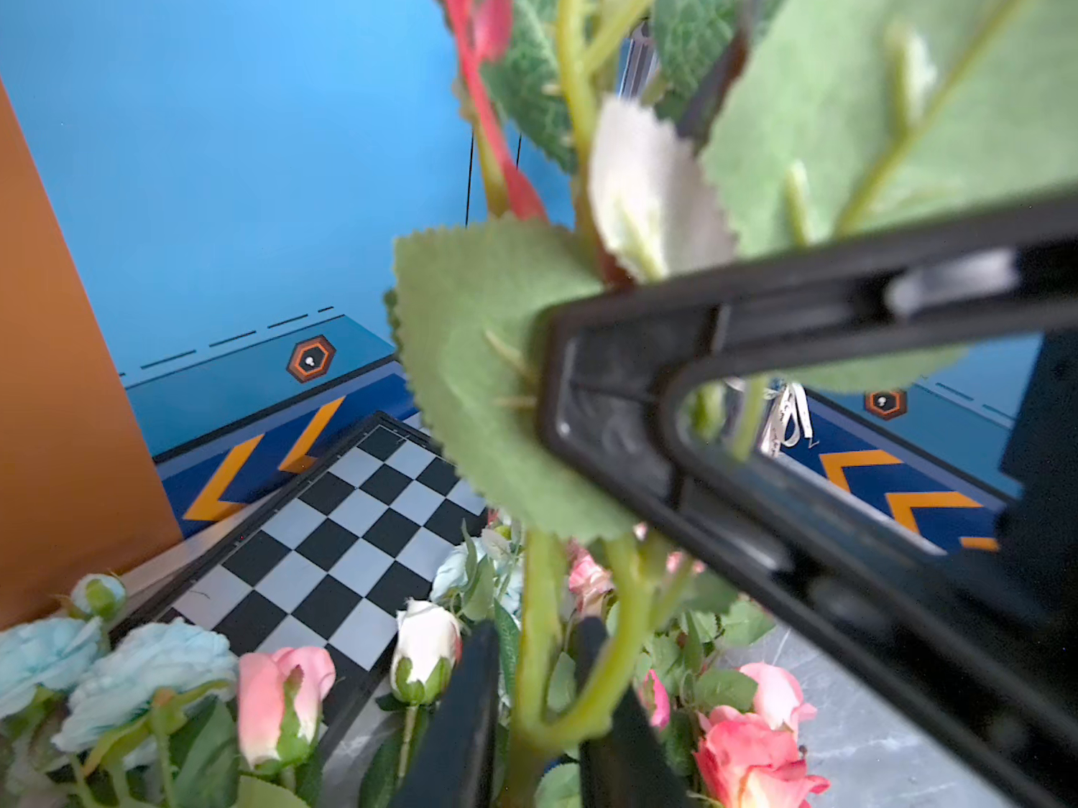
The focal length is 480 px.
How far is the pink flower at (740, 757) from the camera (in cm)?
28.7
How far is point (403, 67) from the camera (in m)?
0.392
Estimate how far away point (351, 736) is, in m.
0.328
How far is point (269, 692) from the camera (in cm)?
27.1
